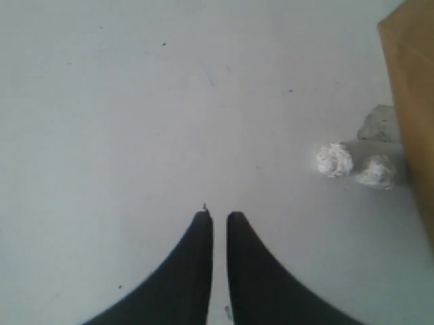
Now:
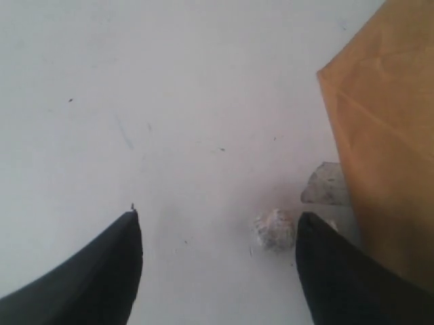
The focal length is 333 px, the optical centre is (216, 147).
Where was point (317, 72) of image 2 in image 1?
[378, 23]
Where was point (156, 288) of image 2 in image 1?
[234, 202]
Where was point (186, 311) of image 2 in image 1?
[258, 221]
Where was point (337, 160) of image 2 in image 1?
[391, 103]
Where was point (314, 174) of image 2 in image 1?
[370, 115]
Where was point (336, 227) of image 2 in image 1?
[387, 160]
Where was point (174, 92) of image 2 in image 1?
[249, 39]
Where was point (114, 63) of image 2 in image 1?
[198, 13]
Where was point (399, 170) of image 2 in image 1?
out of view
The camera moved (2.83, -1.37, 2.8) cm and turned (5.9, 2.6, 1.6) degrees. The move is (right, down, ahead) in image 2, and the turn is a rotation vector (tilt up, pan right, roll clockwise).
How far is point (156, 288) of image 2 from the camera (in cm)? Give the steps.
Same point in image 1: (234, 202)
Lens distortion: small
Corrected for the turn = (234, 202) rotated by (-5.9, -2.6, -1.6) degrees = (221, 238)
Disparity in x = 221 - 156 = 65 px
Pixels from centre = 221 - 216 = 5 px
Depth = (focal length * move right - pixels from centre * move ahead) / disparity = (333 * 2.83 - 5 * 2.8) / 65 = (942.39 - 14) / 65 = 928.39 / 65 = 14.3 cm
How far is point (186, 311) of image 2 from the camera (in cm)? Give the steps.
Same point in image 1: (258, 221)
Lens distortion: small
Corrected for the turn = (258, 221) rotated by (-5.9, -2.6, -1.6) degrees = (246, 256)
Disparity in x = 246 - 186 = 60 px
Pixels from centre = 246 - 216 = 30 px
Depth = (focal length * move right - pixels from centre * move ahead) / disparity = (333 * 2.83 - 30 * 2.8) / 60 = (942.39 - 84) / 60 = 858.39 / 60 = 14.3 cm
